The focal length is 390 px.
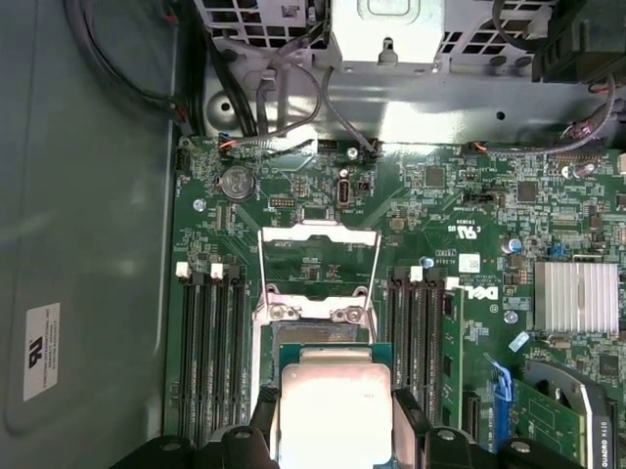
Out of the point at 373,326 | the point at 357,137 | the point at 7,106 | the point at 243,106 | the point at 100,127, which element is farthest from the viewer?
the point at 243,106

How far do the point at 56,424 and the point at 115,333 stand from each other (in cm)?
4.9

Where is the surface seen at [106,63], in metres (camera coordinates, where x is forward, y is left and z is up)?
(0.155, 0.084, 0.072)

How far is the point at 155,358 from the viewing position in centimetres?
22.8

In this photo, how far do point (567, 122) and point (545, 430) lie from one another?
7.63 inches

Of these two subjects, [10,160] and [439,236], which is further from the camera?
[439,236]

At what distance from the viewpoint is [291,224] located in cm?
24.1

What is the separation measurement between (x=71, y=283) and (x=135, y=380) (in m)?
0.08

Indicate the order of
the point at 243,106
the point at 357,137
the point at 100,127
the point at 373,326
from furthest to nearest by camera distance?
the point at 243,106 > the point at 373,326 > the point at 357,137 > the point at 100,127

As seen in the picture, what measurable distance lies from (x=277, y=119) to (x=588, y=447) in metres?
0.24

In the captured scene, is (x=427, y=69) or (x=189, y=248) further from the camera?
(x=189, y=248)

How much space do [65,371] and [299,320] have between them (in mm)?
124

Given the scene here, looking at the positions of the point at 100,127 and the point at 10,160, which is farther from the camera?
the point at 100,127

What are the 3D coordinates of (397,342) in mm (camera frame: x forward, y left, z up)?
(234, -51, -62)

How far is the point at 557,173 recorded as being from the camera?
0.791 ft

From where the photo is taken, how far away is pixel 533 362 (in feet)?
0.68

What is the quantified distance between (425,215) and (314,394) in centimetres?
14.0

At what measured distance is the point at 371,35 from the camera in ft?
0.53

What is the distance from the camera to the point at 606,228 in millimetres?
239

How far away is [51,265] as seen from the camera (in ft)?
0.44

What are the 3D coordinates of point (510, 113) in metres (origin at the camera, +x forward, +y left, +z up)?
(0.257, -0.132, 0.084)

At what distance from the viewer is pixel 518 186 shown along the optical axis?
24.1cm

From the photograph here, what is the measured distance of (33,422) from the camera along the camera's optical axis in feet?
0.42
